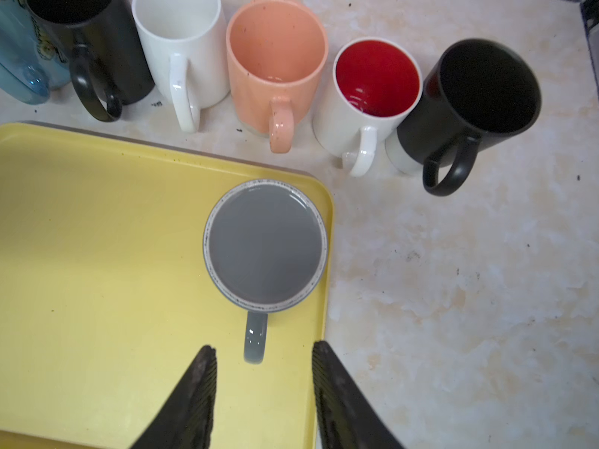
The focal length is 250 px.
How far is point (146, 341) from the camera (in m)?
0.24
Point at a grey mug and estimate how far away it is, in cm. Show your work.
Location: (266, 242)
Opposite edges: (217, 287), (327, 241)
Size in the image = sqrt((327 - 217)^2 + (287 - 241)^2) = 119 px
Physical size ≈ 7.0 cm
Depth = focal length * physical size / size in the image = 250 * 7.0 / 119 = 14.7 cm
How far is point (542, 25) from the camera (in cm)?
36.7
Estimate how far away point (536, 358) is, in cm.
25.4
